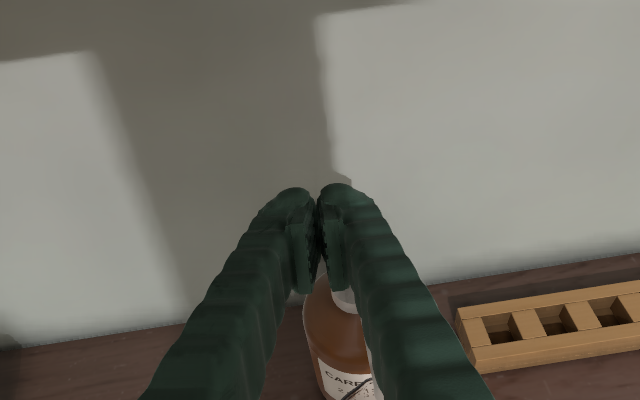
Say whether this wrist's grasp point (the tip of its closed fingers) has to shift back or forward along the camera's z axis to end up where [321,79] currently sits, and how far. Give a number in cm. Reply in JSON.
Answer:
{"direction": "forward", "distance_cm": 6.4}

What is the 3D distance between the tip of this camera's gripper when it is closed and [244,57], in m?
0.12

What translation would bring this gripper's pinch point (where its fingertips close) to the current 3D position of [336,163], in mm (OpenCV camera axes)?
(12, -41, 115)

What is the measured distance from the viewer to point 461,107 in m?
0.33

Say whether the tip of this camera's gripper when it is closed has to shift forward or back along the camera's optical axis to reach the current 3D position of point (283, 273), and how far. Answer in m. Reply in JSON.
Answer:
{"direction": "back", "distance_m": 0.047}

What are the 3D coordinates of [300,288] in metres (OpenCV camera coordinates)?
(-0.008, 0.037, 0.203)

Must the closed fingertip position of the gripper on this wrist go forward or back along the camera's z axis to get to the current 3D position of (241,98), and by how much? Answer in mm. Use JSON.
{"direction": "forward", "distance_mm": 67}

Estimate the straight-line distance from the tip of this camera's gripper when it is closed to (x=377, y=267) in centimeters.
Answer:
8.5

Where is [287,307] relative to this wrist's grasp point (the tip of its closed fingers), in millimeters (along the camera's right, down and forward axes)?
(-31, 91, 239)

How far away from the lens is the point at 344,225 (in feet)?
0.64

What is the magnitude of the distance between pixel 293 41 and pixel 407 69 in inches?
2.91

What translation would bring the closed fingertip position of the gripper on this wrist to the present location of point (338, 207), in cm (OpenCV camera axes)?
(0.9, -1.1, -2.1)

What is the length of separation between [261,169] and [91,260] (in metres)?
0.17

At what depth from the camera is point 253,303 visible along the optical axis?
5.61 inches

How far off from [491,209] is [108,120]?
0.30 m

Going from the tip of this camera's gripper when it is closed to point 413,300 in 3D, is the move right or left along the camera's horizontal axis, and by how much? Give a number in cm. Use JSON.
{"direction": "right", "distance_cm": 2.5}

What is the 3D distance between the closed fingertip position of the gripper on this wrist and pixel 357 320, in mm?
112

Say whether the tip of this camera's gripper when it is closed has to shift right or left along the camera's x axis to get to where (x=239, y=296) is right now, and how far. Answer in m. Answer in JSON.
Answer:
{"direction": "left", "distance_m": 0.024}

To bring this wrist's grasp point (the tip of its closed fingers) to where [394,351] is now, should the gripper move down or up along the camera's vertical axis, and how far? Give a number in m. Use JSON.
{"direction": "down", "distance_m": 0.020}

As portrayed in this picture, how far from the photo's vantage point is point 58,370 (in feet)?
1.48
